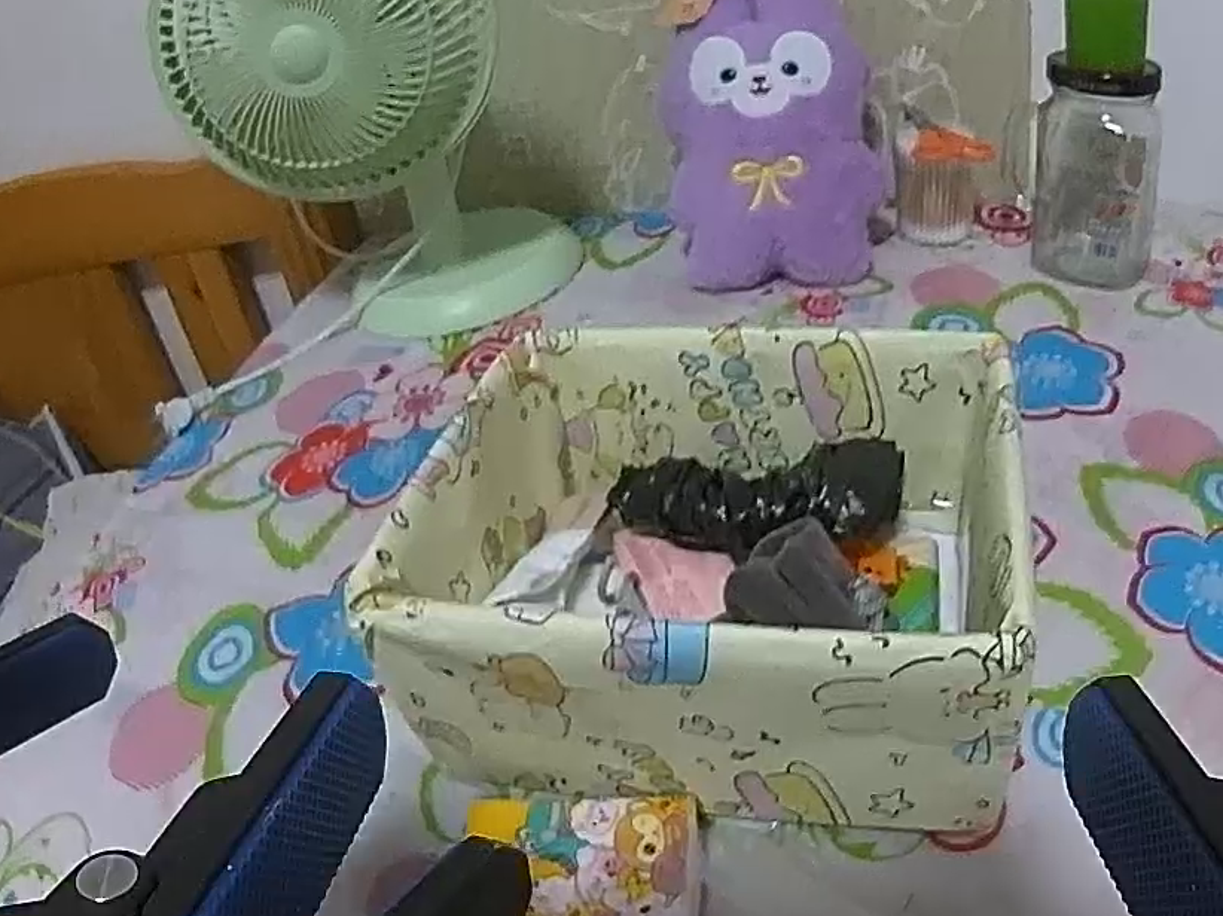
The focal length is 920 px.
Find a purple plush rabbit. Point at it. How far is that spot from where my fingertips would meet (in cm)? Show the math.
Where the fingertips would meet: at (729, 687), depth ≈ 12.9 cm
Purple plush rabbit: at (774, 191), depth ≈ 54.8 cm
Ahead = object depth - fingertip depth = 54.8 - 12.9 = 41.9 cm
Right of the fingertips ≈ 3.1 cm
Down from the fingertips ≈ -18.6 cm
Straight-line distance = √(ahead² + right² + down²) = √(41.9² + 3.1² + (-18.6)²) = 45.9 cm
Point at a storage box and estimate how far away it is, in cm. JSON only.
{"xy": [823, 727], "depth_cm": 24.0}
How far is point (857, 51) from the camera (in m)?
0.560
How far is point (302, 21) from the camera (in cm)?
42.0
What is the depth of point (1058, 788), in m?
0.280
